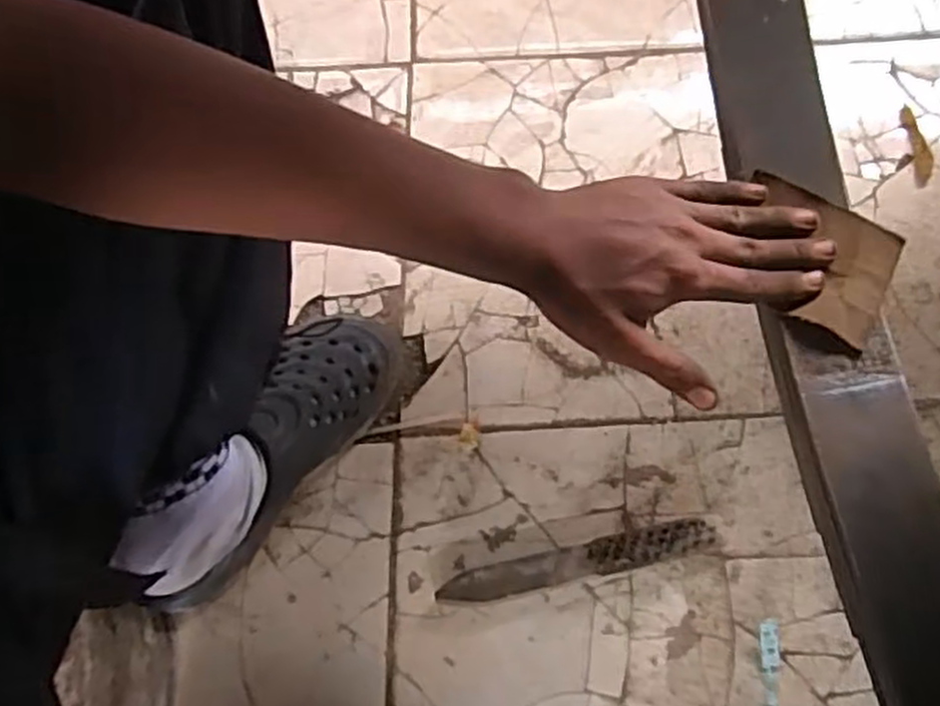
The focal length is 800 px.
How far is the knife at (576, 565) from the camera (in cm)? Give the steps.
Edges: (436, 598), (713, 528)
Real size across the view ≈ 22.9 cm
Apparent size = √((713 - 436)² + (598 - 528)²) = 286 px
Depth = focal length · real size / apparent size = 800 · 22.9 / 286 = 64.1 cm
